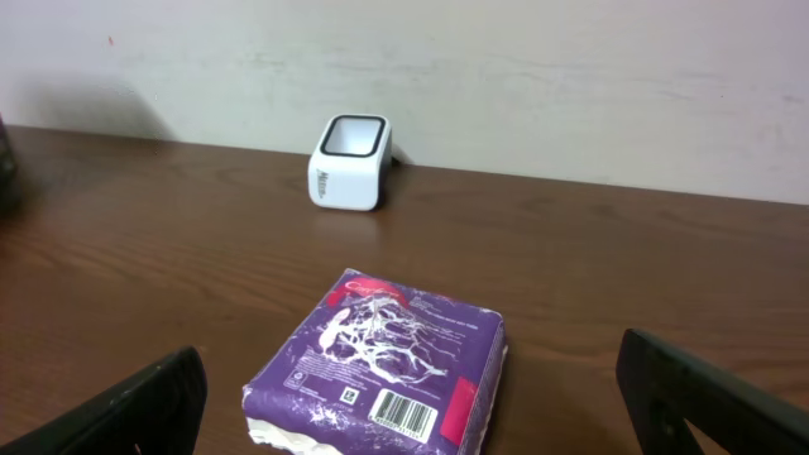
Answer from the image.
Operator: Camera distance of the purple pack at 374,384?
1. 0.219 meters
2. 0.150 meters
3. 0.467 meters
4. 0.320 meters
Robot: 1
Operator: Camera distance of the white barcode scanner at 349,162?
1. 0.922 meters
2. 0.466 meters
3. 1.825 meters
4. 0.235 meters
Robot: 2
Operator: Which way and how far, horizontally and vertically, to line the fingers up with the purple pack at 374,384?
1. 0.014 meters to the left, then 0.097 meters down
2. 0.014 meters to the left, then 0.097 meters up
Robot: 1
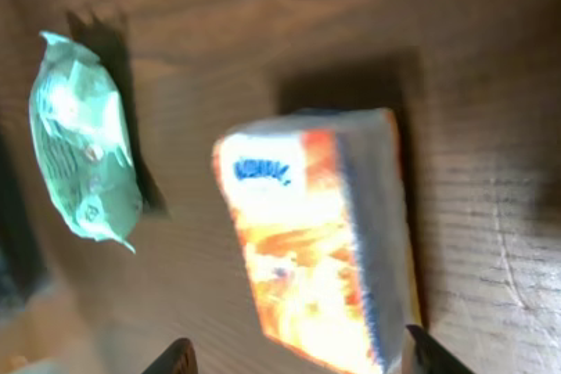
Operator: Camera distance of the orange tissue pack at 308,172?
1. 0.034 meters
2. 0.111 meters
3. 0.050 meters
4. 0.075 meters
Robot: 2
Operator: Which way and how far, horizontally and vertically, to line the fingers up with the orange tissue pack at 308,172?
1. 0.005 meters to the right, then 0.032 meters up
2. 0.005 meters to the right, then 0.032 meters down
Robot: 1
